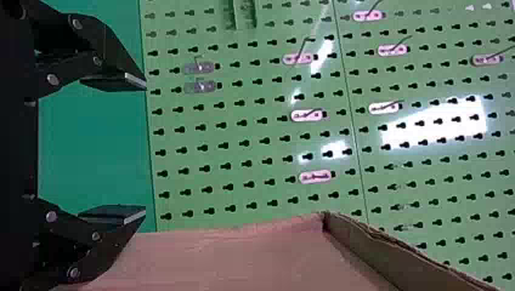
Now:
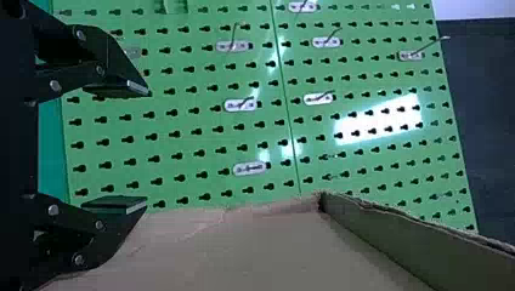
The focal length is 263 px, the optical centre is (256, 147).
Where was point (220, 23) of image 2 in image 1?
[286, 36]
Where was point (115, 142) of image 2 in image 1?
[192, 150]
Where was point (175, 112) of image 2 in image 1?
[245, 122]
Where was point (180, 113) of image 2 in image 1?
[249, 123]
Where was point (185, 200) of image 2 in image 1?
[254, 205]
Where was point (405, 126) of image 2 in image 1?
[479, 135]
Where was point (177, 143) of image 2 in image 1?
[247, 152]
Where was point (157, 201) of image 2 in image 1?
[228, 206]
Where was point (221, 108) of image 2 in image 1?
[288, 118]
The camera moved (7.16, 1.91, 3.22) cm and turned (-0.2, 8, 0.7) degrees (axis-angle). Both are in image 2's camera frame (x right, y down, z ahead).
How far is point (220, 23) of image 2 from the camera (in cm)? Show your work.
In image 1: (286, 36)
Lens distortion: small
Without the rotation = (286, 36) rotated by (0.2, -8, -0.7) degrees = (248, 35)
Disparity in x = 248 - 220 = 28 px
Pixels from centre = 248 - 256 = -8 px
Depth = (focal length * move right - pixels from centre * move ahead) / disparity = (263 * 7.16 - (-8) * 3.22) / 28 = (1883.08 - (-25.76)) / 28 = 1908.84 / 28 = 68.2 cm
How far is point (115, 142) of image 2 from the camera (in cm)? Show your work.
In image 1: (192, 150)
Lens distortion: small
Without the rotation = (192, 150) rotated by (0.2, -8, -0.7) degrees = (152, 150)
Disparity in x = 152 - 115 = 37 px
Pixels from centre = 152 - 256 = -104 px
Depth = (focal length * move right - pixels from centre * move ahead) / disparity = (263 * 7.16 - (-104) * 3.22) / 37 = (1883.08 - (-334.88)) / 37 = 2217.96 / 37 = 59.9 cm
